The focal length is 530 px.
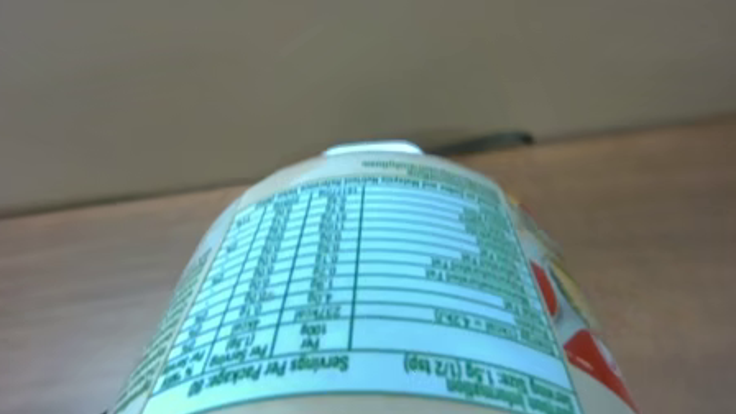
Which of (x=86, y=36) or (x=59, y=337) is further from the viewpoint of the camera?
(x=59, y=337)

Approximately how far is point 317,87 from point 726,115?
0.330 metres

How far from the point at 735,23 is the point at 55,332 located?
0.586 m

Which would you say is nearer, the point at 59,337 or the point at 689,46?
the point at 689,46

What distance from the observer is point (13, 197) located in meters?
0.546

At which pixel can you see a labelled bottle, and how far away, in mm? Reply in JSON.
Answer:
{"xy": [380, 309], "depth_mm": 63}

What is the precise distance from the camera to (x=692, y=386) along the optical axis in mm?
340

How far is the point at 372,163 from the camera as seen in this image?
9.1cm

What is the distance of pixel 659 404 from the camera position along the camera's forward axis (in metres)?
0.340

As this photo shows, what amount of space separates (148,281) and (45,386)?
11.9 cm

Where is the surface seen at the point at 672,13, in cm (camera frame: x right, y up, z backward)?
(19.7, 12.5, -34.0)

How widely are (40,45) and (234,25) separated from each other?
0.450ft

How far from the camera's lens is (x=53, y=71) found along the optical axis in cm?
38.6

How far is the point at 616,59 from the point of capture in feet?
1.231

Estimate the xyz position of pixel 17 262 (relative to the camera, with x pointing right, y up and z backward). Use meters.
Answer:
(-0.347, -0.054, -0.527)

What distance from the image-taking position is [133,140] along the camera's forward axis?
1.515ft

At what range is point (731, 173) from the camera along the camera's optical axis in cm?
40.2

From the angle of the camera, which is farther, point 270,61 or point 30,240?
point 30,240
